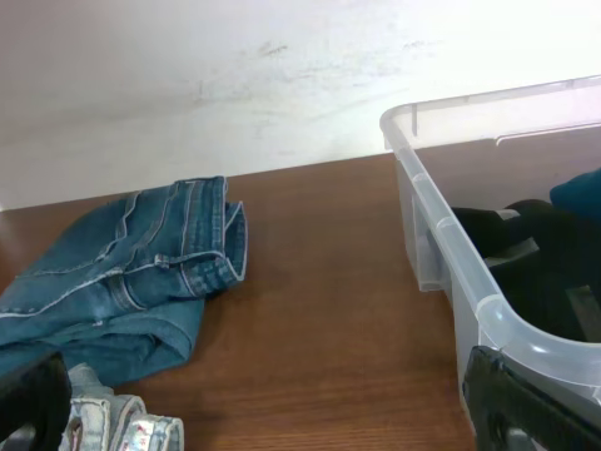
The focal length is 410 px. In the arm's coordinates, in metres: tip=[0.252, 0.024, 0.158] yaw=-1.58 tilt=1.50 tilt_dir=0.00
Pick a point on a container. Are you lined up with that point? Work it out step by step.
Container: at (487, 148)
Where the gripper would land, going straight down: below the image
Gap right in the image ≈ 0.178 m
Gap up in the image ≈ 0.271 m
Image right, in the arm's axes = (cos(yaw), sin(yaw)) = (cos(-1.58), sin(-1.58)) = (-0.009, -1.000)
Image up, in the arm's axes = (-sin(yaw), cos(yaw)) = (1.000, -0.009)
Move = gap right * image right + gap up * image up = 0.178 * (-0.009, -1.000) + 0.271 * (1.000, -0.009) = (0.269, -0.180) m
Goal = tip + move = (0.252, 0.024) + (0.269, -0.180) = (0.521, -0.156) m
Distance to move = sqrt(0.269^2 + (-0.180)^2) = 0.324 m
Lined up (within 0.02 m)? 0.324 >= 0.02, so no
